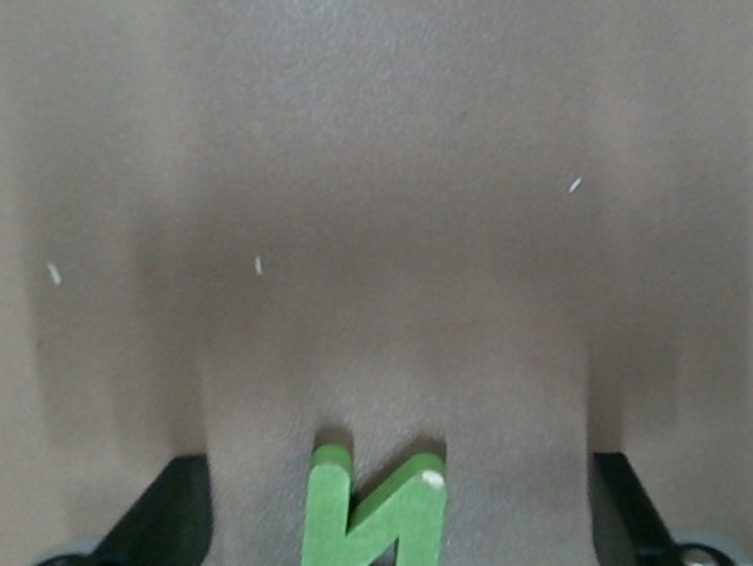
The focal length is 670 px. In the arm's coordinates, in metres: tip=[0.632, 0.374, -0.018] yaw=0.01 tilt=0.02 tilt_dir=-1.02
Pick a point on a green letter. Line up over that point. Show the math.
Green letter: pixel (403, 511)
Going straight down, the gripper lands at: (400, 467)
Offset right in the picture: about 0.001 m
Offset up in the picture: about 0.002 m
Picture right, in the arm's axes = (cos(yaw), sin(yaw)) = (cos(0.01), sin(0.01)) = (1.000, 0.010)
Picture up, in the arm's axes = (-sin(yaw), cos(yaw)) = (-0.010, 1.000)
Move = offset right * picture right + offset up * picture up = 0.001 * (1.000, 0.010) + 0.002 * (-0.010, 1.000) = (0.001, 0.002) m
Target = tip + move = (0.632, 0.374) + (0.001, 0.002) = (0.633, 0.376) m
Length of the move = sqrt(0.001^2 + 0.002^2) = 0.002 m
Already lined up (within 0.02 m)? 0.002 < 0.02, so yes
